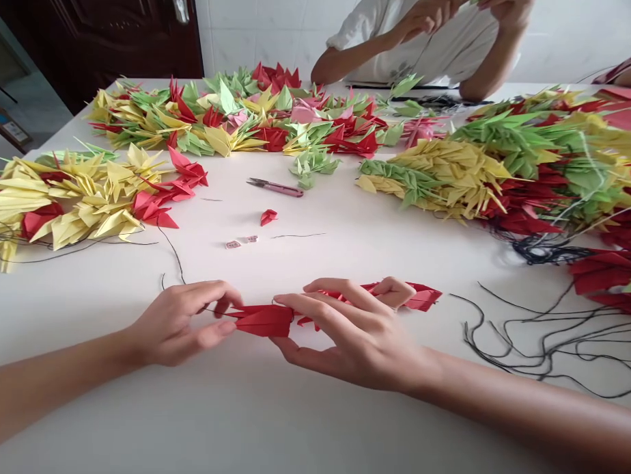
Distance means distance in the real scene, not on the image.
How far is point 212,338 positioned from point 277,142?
1.582 ft

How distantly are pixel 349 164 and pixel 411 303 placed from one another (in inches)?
14.01

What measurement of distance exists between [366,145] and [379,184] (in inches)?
5.28

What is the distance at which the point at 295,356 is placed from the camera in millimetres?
175

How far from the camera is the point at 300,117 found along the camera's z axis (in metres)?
0.489

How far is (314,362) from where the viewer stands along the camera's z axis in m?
0.173

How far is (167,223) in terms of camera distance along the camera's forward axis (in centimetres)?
27.5

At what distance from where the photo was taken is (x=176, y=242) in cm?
26.1

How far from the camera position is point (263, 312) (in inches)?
6.91

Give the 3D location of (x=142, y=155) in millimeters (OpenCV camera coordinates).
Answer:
(-312, -202, 323)

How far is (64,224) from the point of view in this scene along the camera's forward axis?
0.196 metres

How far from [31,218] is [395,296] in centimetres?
46.2

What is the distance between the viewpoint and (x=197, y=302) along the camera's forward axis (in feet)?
0.513

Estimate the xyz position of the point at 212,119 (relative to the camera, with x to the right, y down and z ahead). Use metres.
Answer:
(-0.205, -0.317, 0.404)

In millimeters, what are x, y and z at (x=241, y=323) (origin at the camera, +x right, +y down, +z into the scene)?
(-60, 94, 164)

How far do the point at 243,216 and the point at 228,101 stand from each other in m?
0.329

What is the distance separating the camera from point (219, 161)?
0.392 metres
